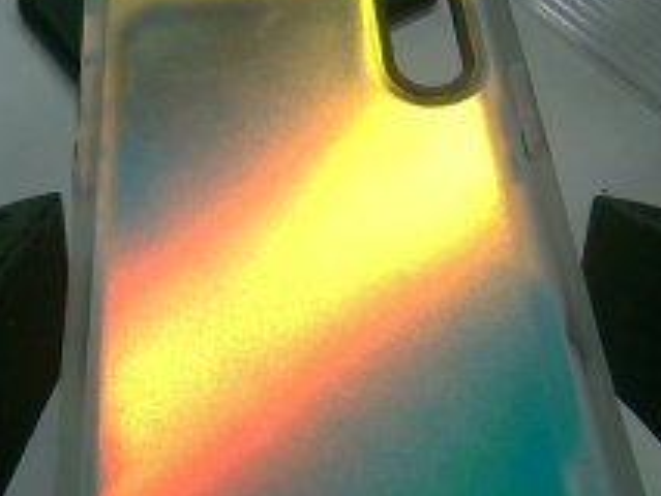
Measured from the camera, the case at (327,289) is 0.086 m away.
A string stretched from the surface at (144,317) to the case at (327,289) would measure 0.023 m.
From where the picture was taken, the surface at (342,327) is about 0.085 m away.
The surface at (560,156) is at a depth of 0.265 m.
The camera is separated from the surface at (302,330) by 0.084 m.
